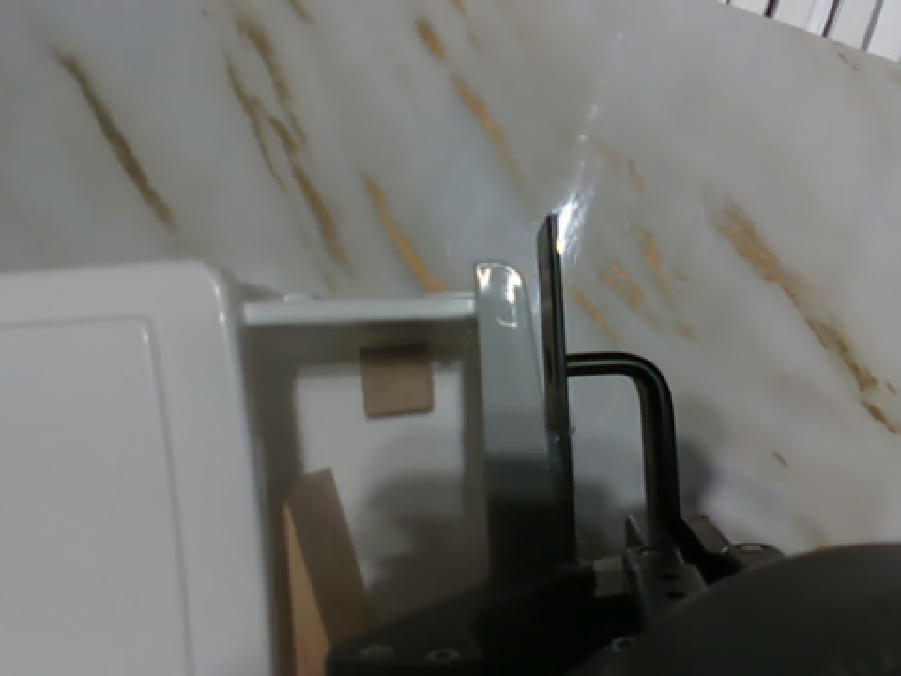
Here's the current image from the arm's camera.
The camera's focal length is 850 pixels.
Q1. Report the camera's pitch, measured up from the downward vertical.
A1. 3°.

